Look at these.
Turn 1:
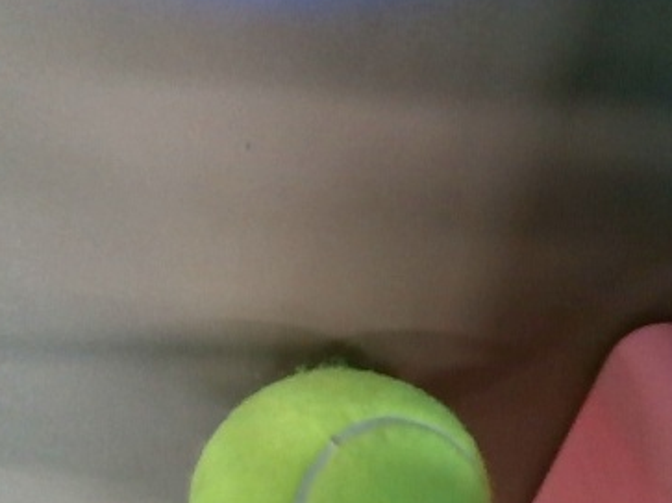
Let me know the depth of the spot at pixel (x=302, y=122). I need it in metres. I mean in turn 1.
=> 0.128 m.
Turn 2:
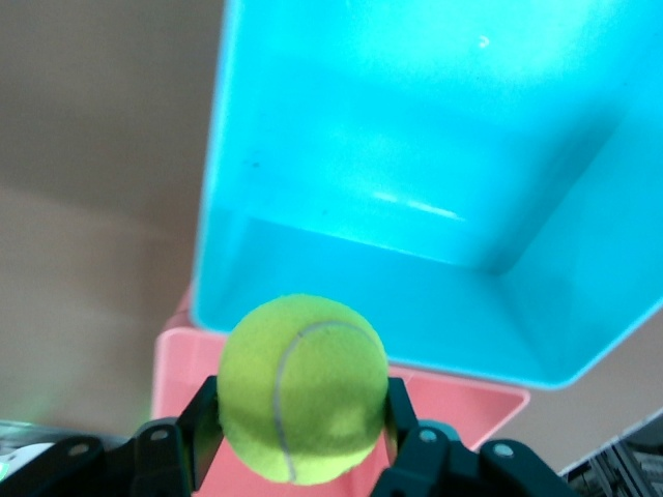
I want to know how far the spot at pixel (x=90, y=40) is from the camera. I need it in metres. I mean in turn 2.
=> Somewhere near 0.215 m.
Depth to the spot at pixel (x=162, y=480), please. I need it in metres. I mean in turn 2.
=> 0.088 m.
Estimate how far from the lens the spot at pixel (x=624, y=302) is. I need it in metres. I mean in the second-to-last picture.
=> The camera is 0.162 m from the spot at pixel (x=624, y=302).
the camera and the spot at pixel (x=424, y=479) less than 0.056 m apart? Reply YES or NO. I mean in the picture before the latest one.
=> NO
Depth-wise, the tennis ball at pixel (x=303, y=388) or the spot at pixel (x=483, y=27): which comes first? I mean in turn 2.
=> The nearer one is the tennis ball at pixel (x=303, y=388).
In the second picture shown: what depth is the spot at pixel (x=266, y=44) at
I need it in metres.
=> Somewhere near 0.218 m.
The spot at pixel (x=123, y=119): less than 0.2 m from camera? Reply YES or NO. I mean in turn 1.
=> YES
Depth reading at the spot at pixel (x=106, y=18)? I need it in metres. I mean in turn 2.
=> Roughly 0.208 m.
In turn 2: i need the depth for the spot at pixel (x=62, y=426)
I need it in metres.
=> The depth is 0.468 m.
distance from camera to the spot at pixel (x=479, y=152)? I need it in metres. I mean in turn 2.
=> 0.265 m from the camera.
